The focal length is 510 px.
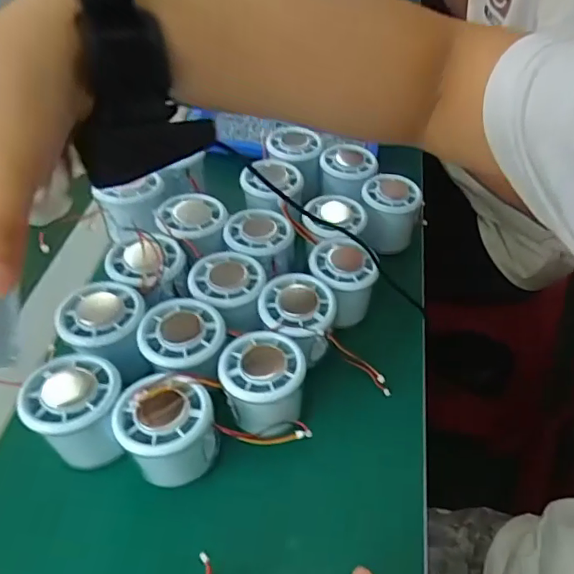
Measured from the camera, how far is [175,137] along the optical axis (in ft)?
1.026

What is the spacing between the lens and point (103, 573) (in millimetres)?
386

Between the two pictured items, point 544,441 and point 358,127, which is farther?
point 544,441

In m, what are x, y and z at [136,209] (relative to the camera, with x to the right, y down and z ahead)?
(-0.121, -0.062, 0.472)

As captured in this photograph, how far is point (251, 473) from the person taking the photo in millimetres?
350

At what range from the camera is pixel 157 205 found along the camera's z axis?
0.485 metres

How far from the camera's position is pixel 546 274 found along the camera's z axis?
68.0 centimetres

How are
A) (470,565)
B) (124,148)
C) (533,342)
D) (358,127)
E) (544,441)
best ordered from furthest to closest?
1. (544,441)
2. (533,342)
3. (470,565)
4. (358,127)
5. (124,148)

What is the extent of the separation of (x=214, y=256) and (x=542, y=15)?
340 millimetres

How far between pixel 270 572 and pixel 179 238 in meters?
0.267

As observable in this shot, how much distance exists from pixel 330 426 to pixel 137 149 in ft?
0.717

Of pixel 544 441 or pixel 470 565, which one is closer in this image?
pixel 470 565

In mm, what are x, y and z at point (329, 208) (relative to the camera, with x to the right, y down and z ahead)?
(42, -68, 468)

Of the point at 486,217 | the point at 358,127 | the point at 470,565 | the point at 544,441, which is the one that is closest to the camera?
the point at 358,127

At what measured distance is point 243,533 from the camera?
1.081 ft

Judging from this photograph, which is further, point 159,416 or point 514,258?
point 514,258

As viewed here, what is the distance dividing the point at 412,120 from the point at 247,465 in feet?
0.826

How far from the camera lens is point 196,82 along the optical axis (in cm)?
30.6

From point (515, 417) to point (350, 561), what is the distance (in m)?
0.783

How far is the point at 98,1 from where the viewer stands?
0.262 metres

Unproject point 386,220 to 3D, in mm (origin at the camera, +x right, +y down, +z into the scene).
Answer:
(96, -61, 483)

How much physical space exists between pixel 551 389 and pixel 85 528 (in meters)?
0.858

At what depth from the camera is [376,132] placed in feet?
1.107
